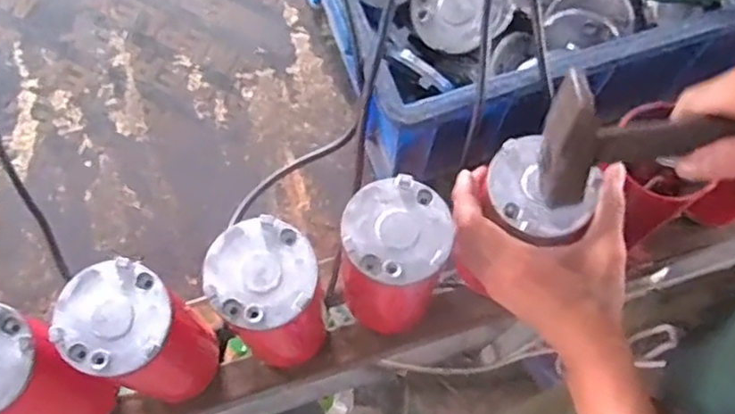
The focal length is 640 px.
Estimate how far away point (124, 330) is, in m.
0.453
